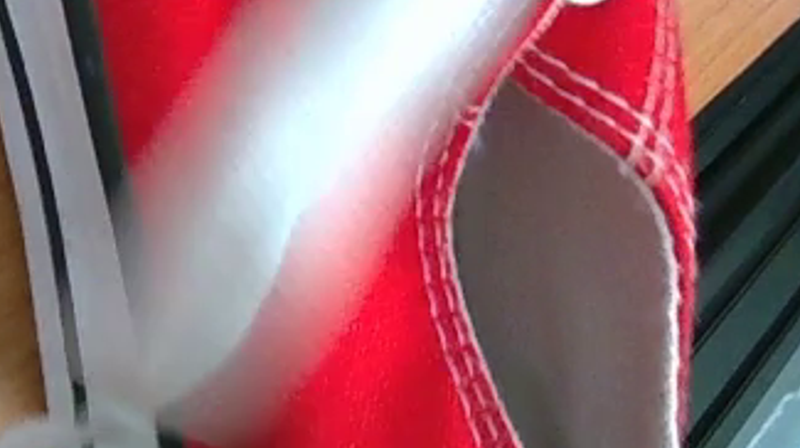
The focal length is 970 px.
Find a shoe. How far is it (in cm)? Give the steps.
Location: (500, 336)
Edges: (12, 178), (688, 148)
Span in the image = √((688 − 12)² + (178 − 148)²) = 677 px
Physical span ≈ 7.9 cm
Depth = focal length × physical span ÷ span in the image = 970 × 7.9 ÷ 677 = 11.3 cm
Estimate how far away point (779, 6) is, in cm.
27.1
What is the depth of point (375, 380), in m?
0.109
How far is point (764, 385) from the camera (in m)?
0.284
